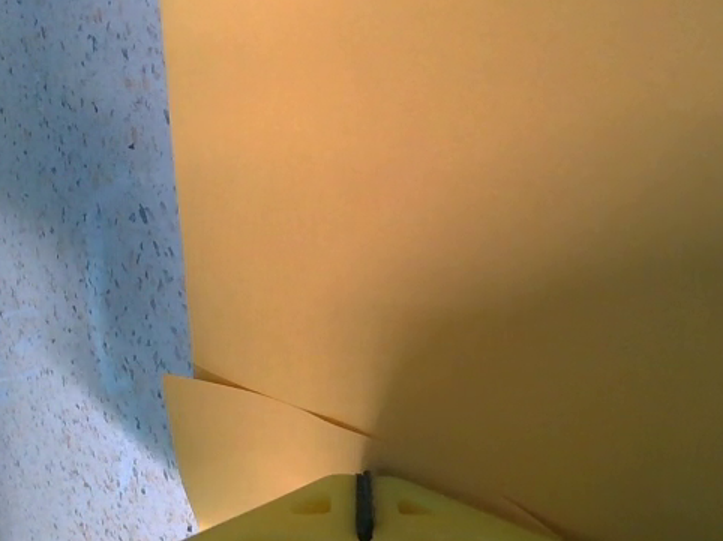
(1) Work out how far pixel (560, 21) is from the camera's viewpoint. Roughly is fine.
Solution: approximately 6 cm
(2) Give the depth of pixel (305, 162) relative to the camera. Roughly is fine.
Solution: approximately 9 cm
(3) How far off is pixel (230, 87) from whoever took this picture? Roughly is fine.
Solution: approximately 11 cm
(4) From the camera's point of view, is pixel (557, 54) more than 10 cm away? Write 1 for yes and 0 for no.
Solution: 0
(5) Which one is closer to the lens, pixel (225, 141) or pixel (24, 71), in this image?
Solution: pixel (225, 141)
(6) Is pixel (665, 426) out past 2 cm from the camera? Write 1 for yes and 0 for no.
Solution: 1
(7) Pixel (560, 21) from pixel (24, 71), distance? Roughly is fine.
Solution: approximately 18 cm
